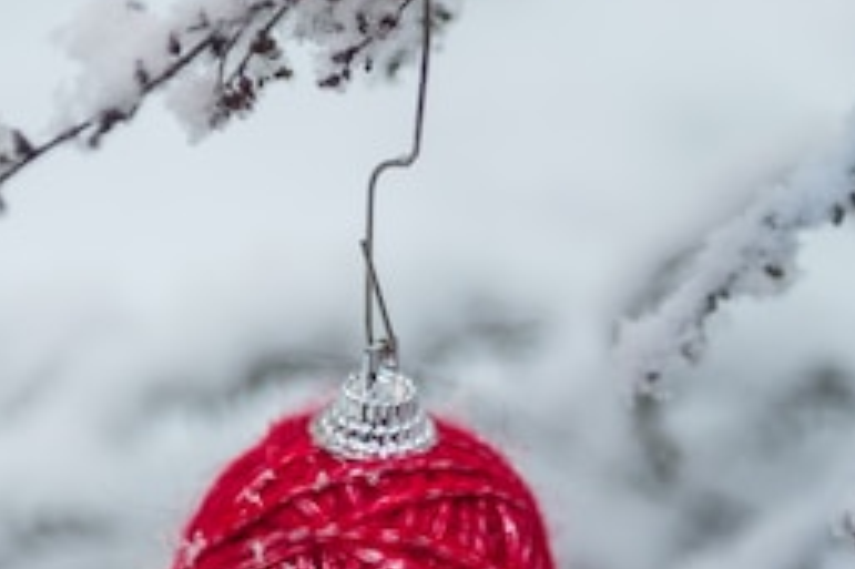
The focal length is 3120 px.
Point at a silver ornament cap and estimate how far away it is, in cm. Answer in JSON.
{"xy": [374, 414], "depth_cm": 45.0}
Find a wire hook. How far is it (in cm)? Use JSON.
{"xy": [370, 277], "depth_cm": 46.4}
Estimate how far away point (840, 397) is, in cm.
66.5
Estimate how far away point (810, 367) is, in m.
0.68
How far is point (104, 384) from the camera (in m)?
0.69
